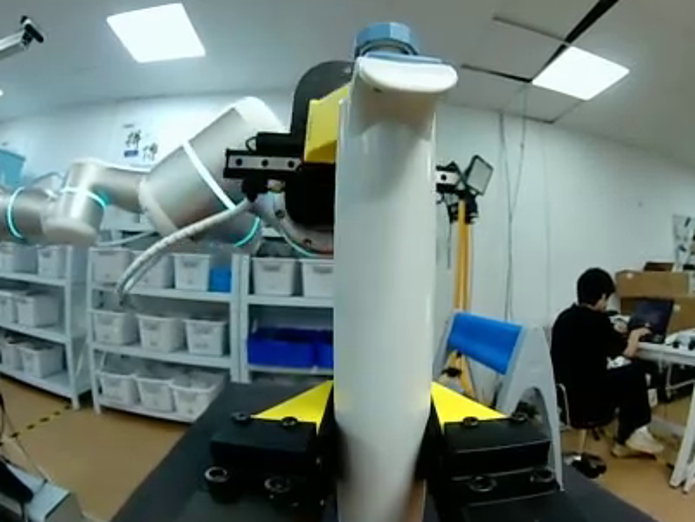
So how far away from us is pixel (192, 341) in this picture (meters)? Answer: 2.208 m
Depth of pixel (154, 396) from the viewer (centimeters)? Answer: 207.9 cm
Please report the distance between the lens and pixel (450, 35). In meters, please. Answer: 1.956 m
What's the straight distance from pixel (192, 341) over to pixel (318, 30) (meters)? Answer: 2.170 m
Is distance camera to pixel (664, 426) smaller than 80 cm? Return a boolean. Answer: false
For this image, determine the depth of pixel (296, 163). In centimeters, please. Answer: 19.7 cm
